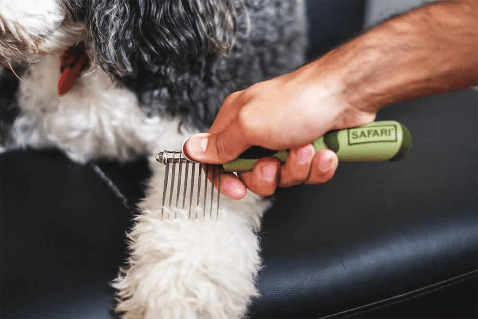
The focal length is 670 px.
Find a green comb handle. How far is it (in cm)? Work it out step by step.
Position in the image: (352, 145)
Opposite edges: (223, 165), (410, 136)
Span in the image = √((410 − 223)² + (165 − 136)²) = 189 px
Actual span ≈ 12.3 cm
Depth = focal length × actual span ÷ span in the image = 670 × 12.3 ÷ 189 = 43.6 cm
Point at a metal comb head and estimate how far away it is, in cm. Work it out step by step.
Position in the image: (188, 188)
Opposite edges: (167, 150), (206, 218)
Span in the image = √((206 − 167)² + (218 − 150)²) = 78 px
Actual span ≈ 5.9 cm
Depth = focal length × actual span ÷ span in the image = 670 × 5.9 ÷ 78 = 50.7 cm
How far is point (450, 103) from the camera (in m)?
0.702
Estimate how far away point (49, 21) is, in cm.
51.3
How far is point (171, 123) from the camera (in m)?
0.602
